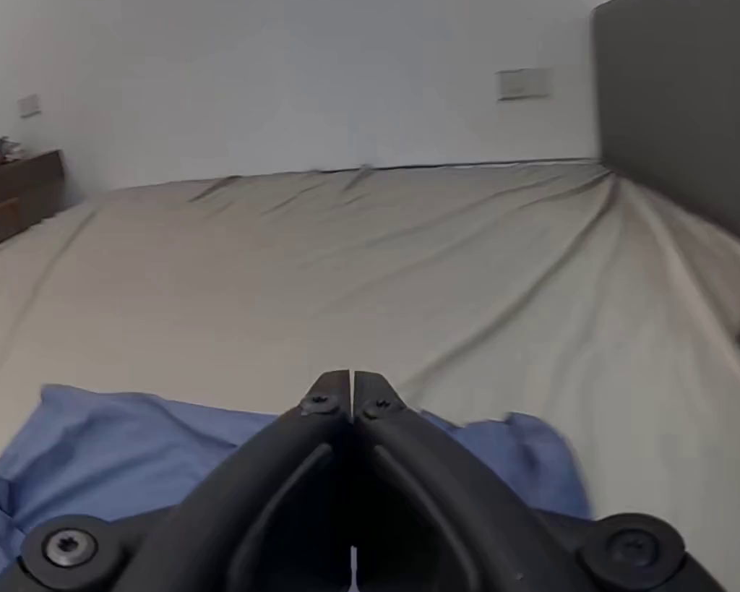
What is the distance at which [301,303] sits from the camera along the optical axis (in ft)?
1.985

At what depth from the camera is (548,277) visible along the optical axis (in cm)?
57.7

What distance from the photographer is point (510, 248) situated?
0.680 meters

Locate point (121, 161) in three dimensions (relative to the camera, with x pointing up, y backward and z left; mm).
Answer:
(518, -1443, 1049)

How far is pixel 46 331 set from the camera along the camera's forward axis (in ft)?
1.842

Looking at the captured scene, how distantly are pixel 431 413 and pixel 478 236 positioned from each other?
0.439 meters

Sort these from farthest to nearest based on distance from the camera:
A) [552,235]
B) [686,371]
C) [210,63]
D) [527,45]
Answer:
[210,63] > [527,45] > [552,235] > [686,371]

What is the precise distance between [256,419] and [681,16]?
95.9 centimetres

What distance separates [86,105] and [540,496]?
1932 mm

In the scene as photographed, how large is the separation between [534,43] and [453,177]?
0.522 meters

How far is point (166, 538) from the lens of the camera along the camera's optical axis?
0.172ft

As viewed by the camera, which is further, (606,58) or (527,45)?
(527,45)

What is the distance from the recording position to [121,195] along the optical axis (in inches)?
54.11

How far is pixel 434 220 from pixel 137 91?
1.279 metres

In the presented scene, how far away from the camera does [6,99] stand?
135.1 cm

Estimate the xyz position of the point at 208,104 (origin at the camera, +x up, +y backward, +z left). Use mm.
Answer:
(664, -1274, 583)

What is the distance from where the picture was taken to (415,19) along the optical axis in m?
1.055

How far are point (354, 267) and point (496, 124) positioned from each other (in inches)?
32.41

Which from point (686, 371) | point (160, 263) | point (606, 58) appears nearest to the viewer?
point (686, 371)

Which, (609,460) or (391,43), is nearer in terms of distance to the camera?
(609,460)

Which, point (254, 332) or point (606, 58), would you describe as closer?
point (254, 332)

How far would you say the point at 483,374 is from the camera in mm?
429

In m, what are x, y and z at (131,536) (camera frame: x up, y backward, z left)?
(-0.044, -0.057, 0.039)
